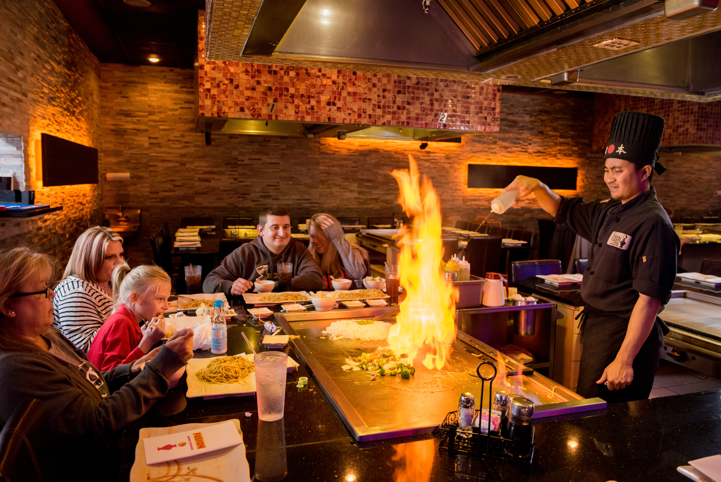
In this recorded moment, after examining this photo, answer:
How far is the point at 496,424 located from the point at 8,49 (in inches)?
195

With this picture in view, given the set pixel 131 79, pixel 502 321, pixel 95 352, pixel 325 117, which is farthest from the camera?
pixel 131 79

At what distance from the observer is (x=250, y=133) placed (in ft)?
25.5

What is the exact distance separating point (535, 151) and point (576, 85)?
926cm

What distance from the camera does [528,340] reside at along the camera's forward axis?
3420mm

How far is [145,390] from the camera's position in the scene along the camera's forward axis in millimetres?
1496

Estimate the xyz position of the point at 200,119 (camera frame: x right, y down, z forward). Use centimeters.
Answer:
(-200, -152, 597)

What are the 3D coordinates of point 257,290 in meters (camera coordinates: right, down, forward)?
(-0.68, 0.33, 3.19)

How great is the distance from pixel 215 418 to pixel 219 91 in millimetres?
4855

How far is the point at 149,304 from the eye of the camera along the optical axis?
7.23ft

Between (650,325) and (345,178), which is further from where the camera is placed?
(345,178)

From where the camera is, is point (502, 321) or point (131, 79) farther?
point (131, 79)

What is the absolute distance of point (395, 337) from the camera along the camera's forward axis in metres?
2.29

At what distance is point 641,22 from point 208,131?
717cm

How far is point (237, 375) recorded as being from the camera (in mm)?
1762

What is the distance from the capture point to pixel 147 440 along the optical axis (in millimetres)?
1291

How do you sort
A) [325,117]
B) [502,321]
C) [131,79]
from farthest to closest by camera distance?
1. [131,79]
2. [325,117]
3. [502,321]

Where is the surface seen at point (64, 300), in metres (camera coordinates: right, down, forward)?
(-1.46, 0.29, 2.36)

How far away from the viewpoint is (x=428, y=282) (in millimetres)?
2758

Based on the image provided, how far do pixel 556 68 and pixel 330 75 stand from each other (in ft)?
15.4

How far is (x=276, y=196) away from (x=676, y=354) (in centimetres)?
730

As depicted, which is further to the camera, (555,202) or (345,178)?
(345,178)

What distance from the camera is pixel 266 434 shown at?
4.54 ft
